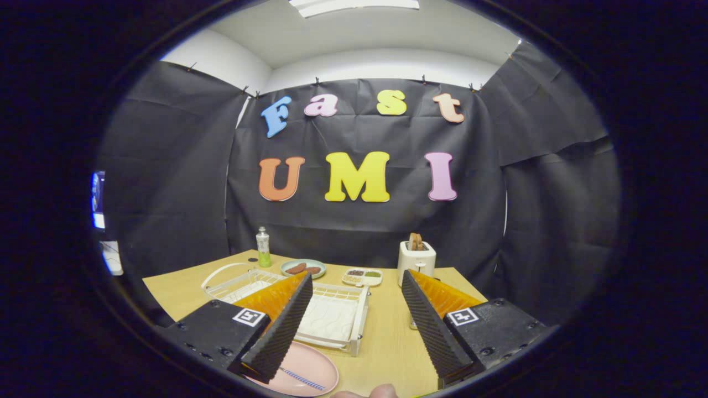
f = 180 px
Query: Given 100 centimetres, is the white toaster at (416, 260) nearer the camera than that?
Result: yes
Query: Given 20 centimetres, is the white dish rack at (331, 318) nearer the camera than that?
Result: no
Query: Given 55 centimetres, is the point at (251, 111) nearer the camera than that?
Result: no
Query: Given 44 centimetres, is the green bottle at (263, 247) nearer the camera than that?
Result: no
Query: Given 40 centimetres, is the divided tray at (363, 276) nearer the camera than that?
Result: no
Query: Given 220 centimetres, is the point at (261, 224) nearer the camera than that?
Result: yes
